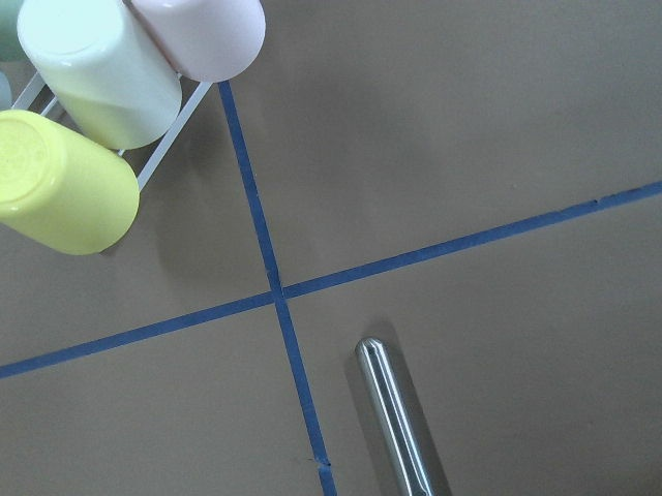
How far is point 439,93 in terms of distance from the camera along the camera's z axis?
15.84 inches

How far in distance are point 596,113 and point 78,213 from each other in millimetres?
393

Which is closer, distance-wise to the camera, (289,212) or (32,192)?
(32,192)

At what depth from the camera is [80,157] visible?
275 mm

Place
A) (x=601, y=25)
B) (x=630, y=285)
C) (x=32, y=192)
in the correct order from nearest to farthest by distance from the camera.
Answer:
1. (x=32, y=192)
2. (x=630, y=285)
3. (x=601, y=25)

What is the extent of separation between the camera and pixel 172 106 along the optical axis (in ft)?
1.040

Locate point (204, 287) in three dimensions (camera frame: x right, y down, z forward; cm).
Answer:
(-10.4, 3.0, 39.5)

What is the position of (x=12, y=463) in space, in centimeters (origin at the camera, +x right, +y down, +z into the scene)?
(-25.8, 17.2, 38.7)

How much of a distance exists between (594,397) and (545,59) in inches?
10.85

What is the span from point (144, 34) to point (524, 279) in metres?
0.318

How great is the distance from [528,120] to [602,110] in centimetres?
6.1

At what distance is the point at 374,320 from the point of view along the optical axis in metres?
0.385

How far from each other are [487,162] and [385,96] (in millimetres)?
101

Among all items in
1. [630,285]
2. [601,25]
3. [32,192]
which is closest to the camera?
[32,192]

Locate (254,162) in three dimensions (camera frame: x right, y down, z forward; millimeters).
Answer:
(-64, -74, 404)

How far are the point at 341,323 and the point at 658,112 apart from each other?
311 mm

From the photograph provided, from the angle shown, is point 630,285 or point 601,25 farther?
point 601,25

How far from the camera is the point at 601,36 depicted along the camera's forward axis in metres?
0.401

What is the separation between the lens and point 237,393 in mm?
384

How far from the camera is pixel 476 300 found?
0.382m

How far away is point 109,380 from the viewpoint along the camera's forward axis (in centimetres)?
39.0

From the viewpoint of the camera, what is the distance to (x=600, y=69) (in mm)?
398

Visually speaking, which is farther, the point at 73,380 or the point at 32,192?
the point at 73,380
